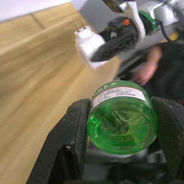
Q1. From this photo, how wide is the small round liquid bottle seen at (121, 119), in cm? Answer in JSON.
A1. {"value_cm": 3.7}

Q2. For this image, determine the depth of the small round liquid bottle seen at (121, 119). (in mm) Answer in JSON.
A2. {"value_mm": 83}

